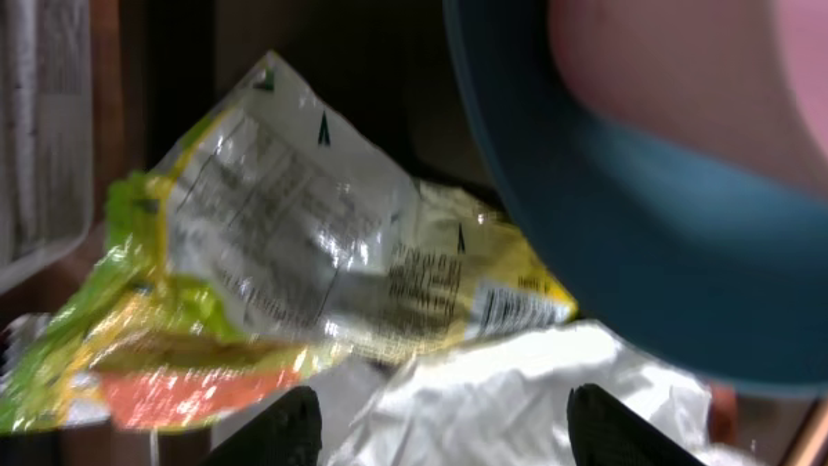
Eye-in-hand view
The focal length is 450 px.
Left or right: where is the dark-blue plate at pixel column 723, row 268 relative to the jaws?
right
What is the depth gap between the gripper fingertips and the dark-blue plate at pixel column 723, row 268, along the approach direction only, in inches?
~1.9 in
